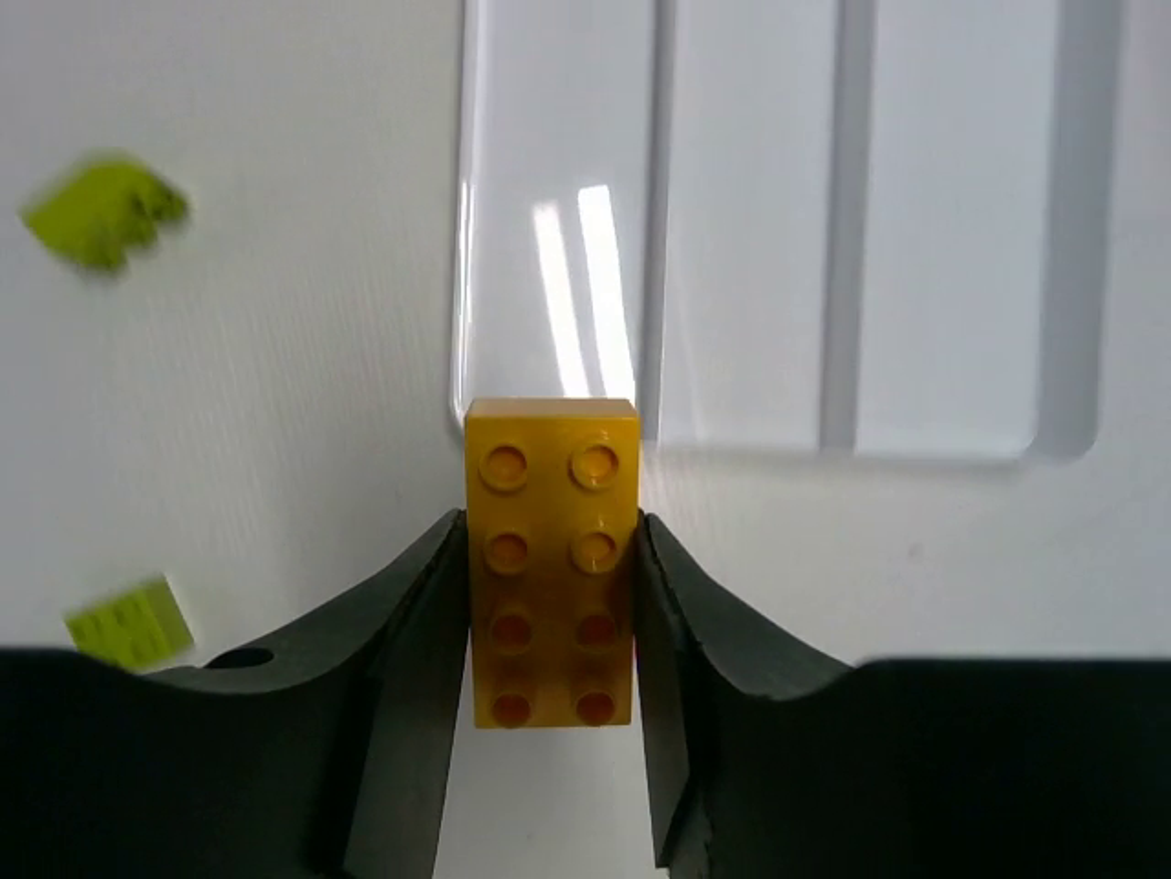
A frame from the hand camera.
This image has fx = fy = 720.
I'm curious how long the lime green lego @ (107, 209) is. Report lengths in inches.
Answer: Approx. 1.8 in.
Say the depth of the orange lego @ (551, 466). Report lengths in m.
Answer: Approx. 0.131 m.
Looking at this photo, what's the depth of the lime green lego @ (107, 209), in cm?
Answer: Approx. 25.9 cm.
